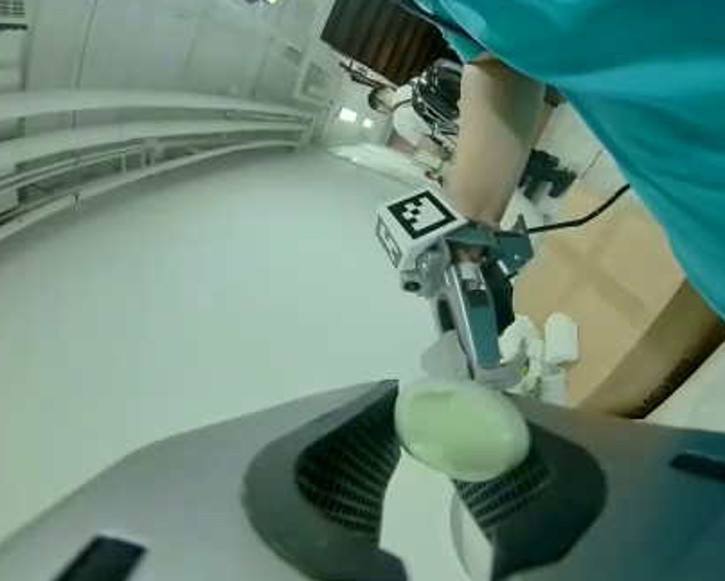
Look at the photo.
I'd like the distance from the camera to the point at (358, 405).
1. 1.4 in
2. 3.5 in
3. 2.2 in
2
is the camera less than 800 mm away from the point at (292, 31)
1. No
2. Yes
1
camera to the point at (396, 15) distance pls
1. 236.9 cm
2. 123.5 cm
1
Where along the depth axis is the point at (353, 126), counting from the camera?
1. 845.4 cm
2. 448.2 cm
2
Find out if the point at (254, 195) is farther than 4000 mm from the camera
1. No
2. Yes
1
